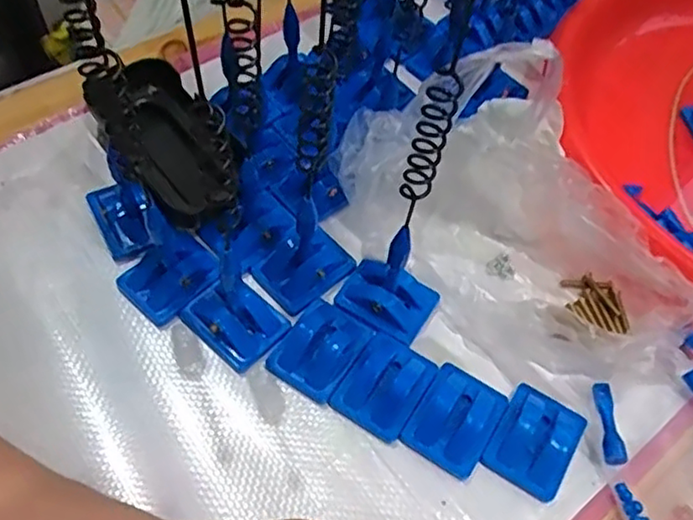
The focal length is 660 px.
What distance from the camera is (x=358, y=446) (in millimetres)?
289

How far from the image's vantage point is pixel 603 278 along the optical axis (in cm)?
34.7

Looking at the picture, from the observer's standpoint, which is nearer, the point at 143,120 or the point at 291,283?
the point at 291,283

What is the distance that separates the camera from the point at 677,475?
292 mm

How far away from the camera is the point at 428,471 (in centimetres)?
28.5

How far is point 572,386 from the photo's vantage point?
0.31 m

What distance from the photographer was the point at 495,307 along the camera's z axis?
1.035 feet

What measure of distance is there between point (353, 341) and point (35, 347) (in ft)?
0.48

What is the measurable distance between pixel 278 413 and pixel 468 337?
0.10 metres

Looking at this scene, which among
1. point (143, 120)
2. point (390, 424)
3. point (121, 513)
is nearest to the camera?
point (121, 513)

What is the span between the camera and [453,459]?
28.6cm

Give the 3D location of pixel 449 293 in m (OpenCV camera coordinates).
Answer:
(0.051, 0.017, 0.328)

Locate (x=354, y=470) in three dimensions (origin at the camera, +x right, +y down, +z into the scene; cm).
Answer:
(0.3, 9.0, 28.3)

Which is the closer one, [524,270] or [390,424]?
[390,424]

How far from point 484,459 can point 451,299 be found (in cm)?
7.9

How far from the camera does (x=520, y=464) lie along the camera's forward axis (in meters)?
0.28

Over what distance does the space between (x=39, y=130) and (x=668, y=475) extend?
36.5cm

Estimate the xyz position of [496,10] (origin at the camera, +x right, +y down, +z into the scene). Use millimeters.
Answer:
(99, -165, 437)

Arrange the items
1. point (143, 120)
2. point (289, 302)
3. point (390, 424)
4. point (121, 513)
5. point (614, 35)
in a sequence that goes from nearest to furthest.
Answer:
point (121, 513) → point (390, 424) → point (289, 302) → point (143, 120) → point (614, 35)

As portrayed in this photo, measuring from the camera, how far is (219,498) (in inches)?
10.78

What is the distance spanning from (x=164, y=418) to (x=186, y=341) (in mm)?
36

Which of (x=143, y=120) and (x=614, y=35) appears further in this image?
(x=614, y=35)

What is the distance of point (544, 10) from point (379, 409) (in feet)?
1.08
